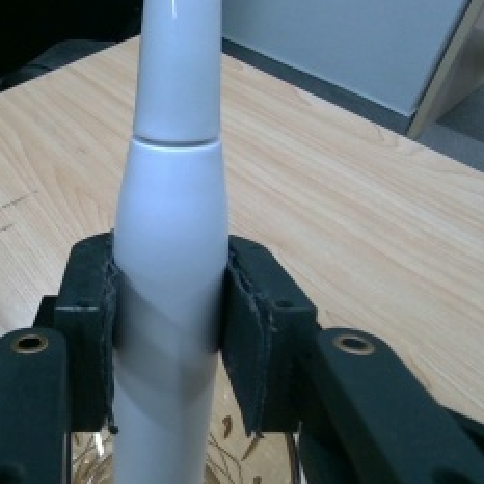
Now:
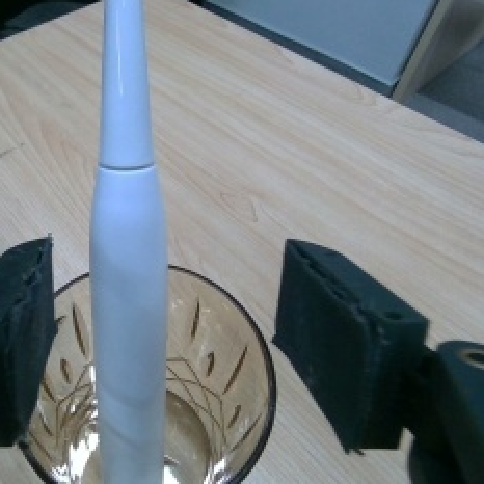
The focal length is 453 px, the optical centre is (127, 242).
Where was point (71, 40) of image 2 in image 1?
[87, 85]
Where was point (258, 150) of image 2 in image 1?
[277, 196]
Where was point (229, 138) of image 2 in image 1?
[246, 183]
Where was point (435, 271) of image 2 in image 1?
[471, 326]
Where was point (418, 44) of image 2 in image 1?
[435, 76]
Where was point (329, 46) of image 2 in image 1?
[344, 79]
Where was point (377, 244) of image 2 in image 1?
[406, 296]
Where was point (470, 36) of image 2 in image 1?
out of view
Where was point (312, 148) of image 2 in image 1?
[333, 193]
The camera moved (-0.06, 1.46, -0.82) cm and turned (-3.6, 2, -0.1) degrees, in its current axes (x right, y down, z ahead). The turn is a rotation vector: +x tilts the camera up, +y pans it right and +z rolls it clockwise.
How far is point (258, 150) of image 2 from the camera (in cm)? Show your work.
Match in image 1: (277, 196)
Lens distortion: small
With the camera's turn undone = (277, 196) rotated by (3.6, -2, 0.1) degrees = (261, 168)
Parallax in y = 168 - 150 = 18 px
Pixels from centre = 168 - 242 = -74 px
Depth = (focal length * move down - pixels from centre * move ahead) / parallax = (453 * 1.46 - (-74) * (-0.82)) / 18 = (661.38 - 60.68) / 18 = 600.7 / 18 = 33.4 cm
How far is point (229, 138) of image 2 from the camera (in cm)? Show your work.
Match in image 1: (246, 183)
Lens distortion: small
With the camera's turn undone = (246, 183) rotated by (3.6, -2, 0.1) degrees = (230, 155)
Parallax in y = 155 - 138 = 17 px
Pixels from centre = 155 - 242 = -87 px
Depth = (focal length * move down - pixels from centre * move ahead) / parallax = (453 * 1.46 - (-87) * (-0.82)) / 17 = (661.38 - 71.34) / 17 = 590.04 / 17 = 34.7 cm
